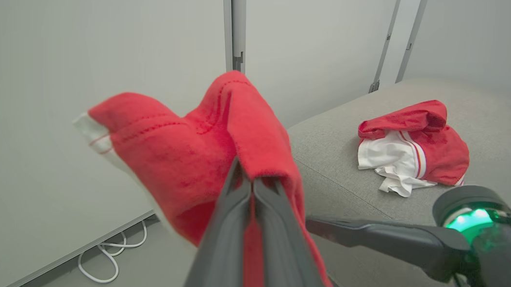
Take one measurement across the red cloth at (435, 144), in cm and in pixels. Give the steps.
Actual size ≈ 16.7 cm
Edges: (390, 113), (468, 167)
Size in the image = sqrt((468 - 390)^2 + (167 - 113)^2) = 95 px
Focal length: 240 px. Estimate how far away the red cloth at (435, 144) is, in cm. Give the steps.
Distance = focal length * actual size / size in the image = 240 * 16.7 / 95 = 42.2 cm
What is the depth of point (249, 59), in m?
0.746
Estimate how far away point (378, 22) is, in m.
1.173
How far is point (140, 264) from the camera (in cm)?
65.8
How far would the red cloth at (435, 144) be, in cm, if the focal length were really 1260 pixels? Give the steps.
Distance = focal length * actual size / size in the image = 1260 * 16.7 / 95 = 221.5 cm
